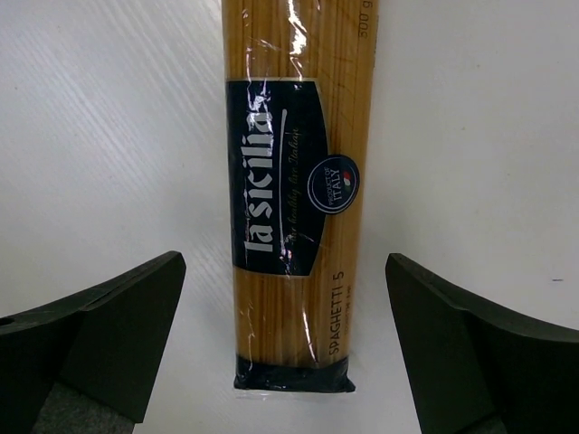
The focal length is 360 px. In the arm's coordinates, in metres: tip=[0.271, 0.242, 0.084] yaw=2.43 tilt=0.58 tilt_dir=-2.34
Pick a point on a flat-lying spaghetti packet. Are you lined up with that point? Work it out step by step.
Flat-lying spaghetti packet: at (298, 194)
Spot straight below the gripper: (283, 229)
Error right in the picture ≈ 0.008 m
Error up in the picture ≈ 0.019 m
Picture right, in the arm's axes = (cos(yaw), sin(yaw)) = (cos(2.43), sin(2.43)) = (-0.757, 0.653)
Picture up, in the arm's axes = (-sin(yaw), cos(yaw)) = (-0.653, -0.757)
Move = error right × picture right + error up × picture up = 0.008 × (-0.757, 0.653) + 0.019 × (-0.653, -0.757) = (-0.018, -0.009) m
Goal = tip + move = (0.271, 0.242) + (-0.018, -0.009) = (0.253, 0.233) m
Length of the move = √((-0.018)² + (-0.009)²) = 0.02012 m
Lined up (within 0.02 m)? 0.02012 ≥ 0.02, so no
